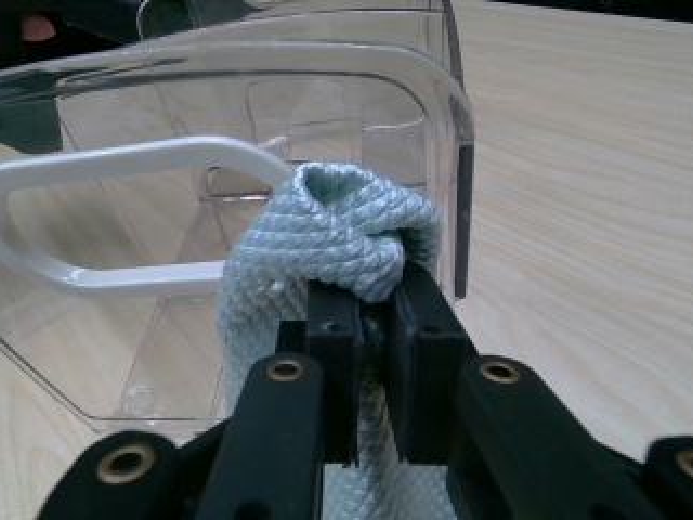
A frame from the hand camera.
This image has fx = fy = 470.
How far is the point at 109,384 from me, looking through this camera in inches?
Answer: 8.4
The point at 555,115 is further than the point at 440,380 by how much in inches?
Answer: 10.0
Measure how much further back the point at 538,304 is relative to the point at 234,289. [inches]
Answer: 4.8
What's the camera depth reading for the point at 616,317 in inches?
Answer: 8.1
